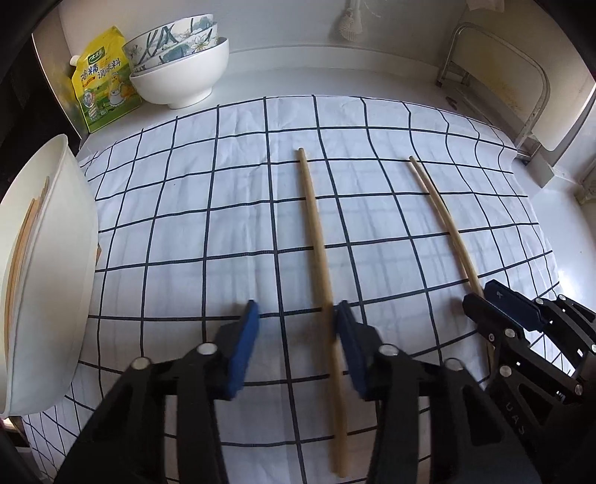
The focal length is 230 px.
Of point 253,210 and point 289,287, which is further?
point 253,210

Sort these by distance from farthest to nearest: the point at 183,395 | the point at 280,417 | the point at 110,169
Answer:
the point at 110,169
the point at 280,417
the point at 183,395

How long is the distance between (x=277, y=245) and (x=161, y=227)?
92mm

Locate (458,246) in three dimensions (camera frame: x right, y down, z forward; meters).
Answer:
(0.124, -0.003, 0.144)

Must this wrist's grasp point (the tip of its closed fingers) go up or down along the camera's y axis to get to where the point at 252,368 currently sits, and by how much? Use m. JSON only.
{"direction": "down", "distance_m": 0.031}

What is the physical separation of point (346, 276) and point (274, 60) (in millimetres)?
348

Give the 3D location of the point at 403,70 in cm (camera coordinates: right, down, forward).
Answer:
(19.2, -32.4, 28.3)

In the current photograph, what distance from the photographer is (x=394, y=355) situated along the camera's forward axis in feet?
0.234

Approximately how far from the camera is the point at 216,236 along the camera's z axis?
0.147 meters

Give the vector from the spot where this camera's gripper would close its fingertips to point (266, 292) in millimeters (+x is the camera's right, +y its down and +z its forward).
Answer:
(-18, -10, 1)

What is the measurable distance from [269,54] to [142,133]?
8.99 inches

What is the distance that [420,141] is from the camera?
19.0 cm

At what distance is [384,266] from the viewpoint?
5.50 inches

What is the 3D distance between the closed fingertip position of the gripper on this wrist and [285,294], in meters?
0.011

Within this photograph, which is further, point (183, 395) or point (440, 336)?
point (440, 336)

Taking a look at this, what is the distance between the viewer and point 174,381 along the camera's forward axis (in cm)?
6.1

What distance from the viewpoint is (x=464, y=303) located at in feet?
0.403

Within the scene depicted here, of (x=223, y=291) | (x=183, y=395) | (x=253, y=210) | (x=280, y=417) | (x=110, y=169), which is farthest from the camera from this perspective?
(x=110, y=169)

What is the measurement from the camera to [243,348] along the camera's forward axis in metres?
0.082

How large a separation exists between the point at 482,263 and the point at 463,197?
6.6cm

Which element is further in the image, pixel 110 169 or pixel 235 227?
pixel 110 169

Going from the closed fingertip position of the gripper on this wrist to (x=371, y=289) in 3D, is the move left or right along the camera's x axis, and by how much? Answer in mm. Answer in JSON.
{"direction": "right", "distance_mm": 46}

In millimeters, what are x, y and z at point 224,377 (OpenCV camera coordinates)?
(-25, 43, 66)

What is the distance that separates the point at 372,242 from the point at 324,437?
12.6 centimetres

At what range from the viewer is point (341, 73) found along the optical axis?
0.275 m

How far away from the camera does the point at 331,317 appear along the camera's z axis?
12.5 cm

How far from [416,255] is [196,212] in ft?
0.527
